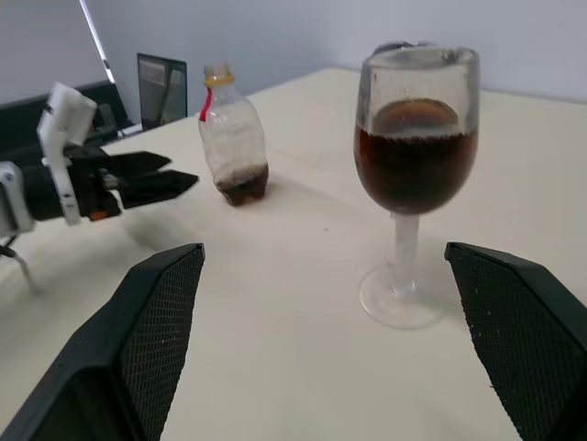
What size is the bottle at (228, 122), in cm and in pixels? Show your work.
Real span ≈ 15.4 cm
Edges: (216, 65), (247, 202)
Span in pixels = √((247 − 216)² + (202 − 65)²) = 140 px
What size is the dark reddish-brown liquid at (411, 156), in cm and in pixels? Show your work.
Real span ≈ 6.5 cm
Edges: (355, 156), (473, 156)
Span in pixels = 473 − 355 = 118 px
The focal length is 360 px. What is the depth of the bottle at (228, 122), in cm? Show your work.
Distance from the camera = focal length × real span ÷ span in pixels = 360 × 15.4 ÷ 140 = 39.6 cm
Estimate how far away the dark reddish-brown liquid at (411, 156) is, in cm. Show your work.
Distance from the camera = focal length × real span ÷ span in pixels = 360 × 6.5 ÷ 118 = 19.8 cm
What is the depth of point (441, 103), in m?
0.18
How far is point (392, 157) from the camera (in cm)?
19.5
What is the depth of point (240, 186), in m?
0.42
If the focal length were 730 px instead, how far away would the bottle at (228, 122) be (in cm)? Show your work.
Distance from the camera = focal length × real span ÷ span in pixels = 730 × 15.4 ÷ 140 = 80.3 cm
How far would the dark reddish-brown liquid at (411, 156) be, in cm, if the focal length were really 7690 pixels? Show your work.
Distance from the camera = focal length × real span ÷ span in pixels = 7690 × 6.5 ÷ 118 = 423.6 cm
